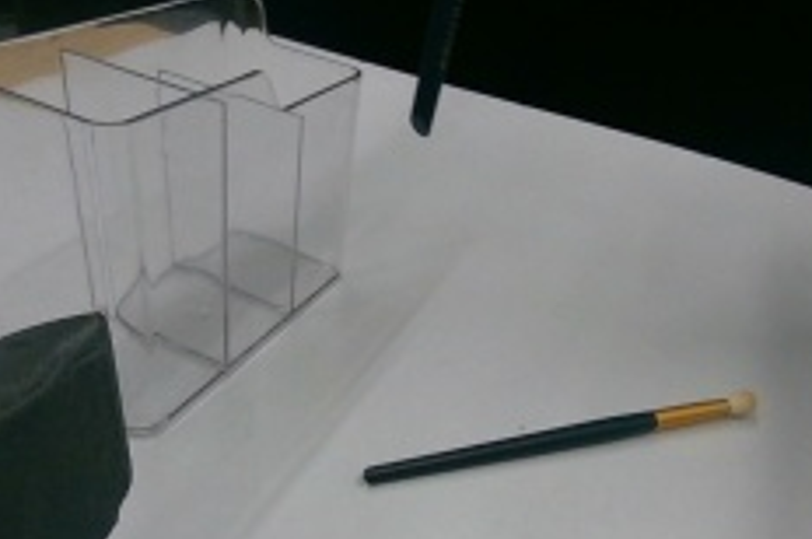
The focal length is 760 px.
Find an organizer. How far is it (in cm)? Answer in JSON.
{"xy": [148, 124], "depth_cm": 18.4}
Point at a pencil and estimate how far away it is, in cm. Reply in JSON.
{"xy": [628, 425], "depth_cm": 27.0}
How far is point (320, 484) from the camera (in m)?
0.235
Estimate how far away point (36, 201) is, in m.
0.199
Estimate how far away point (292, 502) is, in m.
0.228
